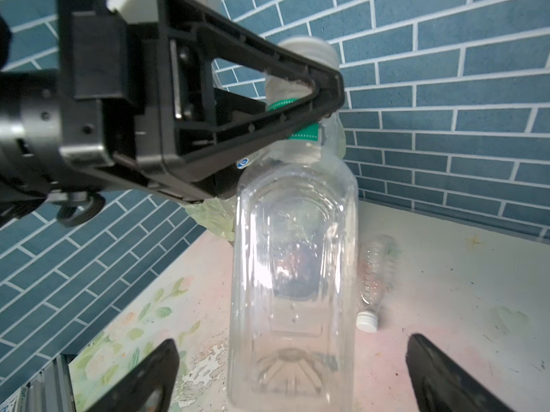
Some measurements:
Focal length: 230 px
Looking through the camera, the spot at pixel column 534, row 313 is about 307 mm away.
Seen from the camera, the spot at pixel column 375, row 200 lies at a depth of 606 mm.
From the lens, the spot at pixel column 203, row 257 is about 677 mm away.
